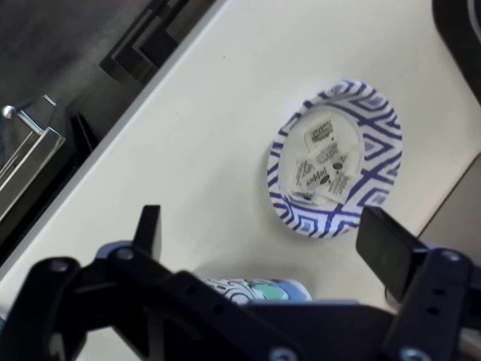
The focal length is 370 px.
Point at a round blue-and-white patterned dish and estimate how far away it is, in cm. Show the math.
Pixel: (382, 146)
Endpoints: (282, 221), (388, 101)
Apparent size = √((388 - 282)² + (221 - 101)²) = 160 px
Physical size ≈ 14.8 cm
Depth = focal length · physical size / apparent size = 370 · 14.8 / 160 = 34.2 cm
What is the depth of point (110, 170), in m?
0.306
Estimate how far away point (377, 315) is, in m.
0.092
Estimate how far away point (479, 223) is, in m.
0.400
